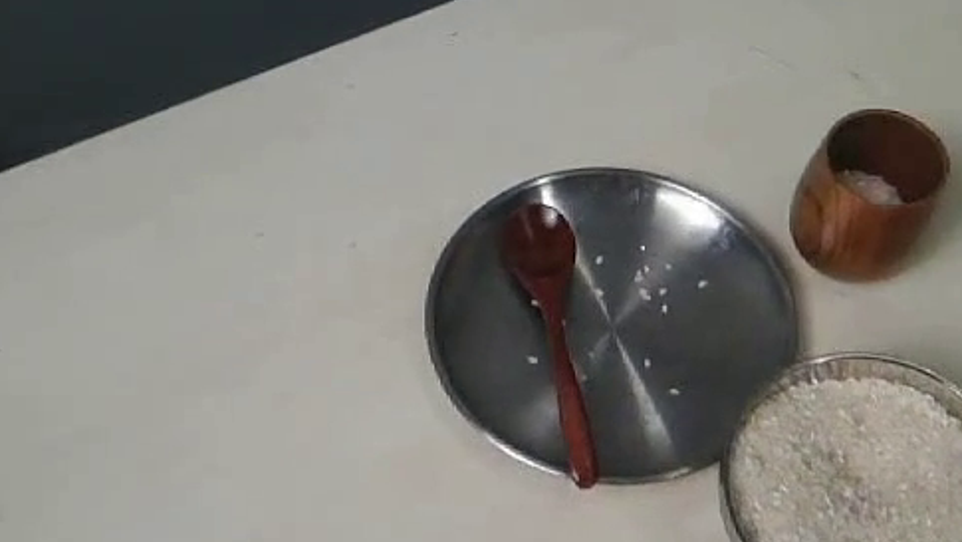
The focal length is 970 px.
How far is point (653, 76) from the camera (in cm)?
64.3
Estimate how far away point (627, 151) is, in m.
0.612
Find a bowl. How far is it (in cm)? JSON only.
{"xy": [843, 364], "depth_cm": 47.9}
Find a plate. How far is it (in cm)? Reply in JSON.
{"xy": [681, 320], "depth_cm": 55.4}
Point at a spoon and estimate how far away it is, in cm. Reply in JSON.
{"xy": [540, 249], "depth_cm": 55.4}
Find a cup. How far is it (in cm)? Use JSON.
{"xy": [853, 235], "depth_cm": 51.9}
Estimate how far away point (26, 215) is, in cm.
56.1
